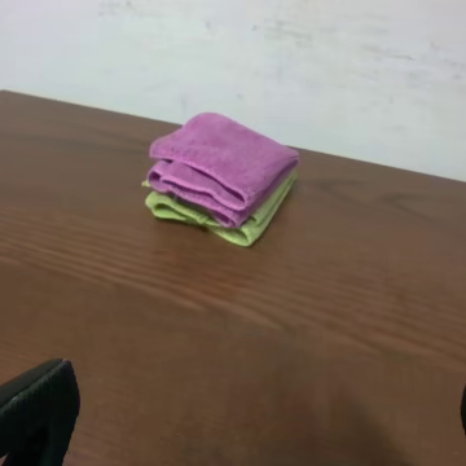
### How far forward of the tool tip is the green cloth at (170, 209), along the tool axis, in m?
0.310 meters

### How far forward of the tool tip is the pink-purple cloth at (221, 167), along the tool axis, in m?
0.299 meters

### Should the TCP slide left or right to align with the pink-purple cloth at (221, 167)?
left

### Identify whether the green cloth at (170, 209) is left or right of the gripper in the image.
left

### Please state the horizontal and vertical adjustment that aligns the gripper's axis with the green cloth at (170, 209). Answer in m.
0.096 meters left and 0.088 meters down

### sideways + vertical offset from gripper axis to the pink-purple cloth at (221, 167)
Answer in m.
0.042 meters left and 0.042 meters down

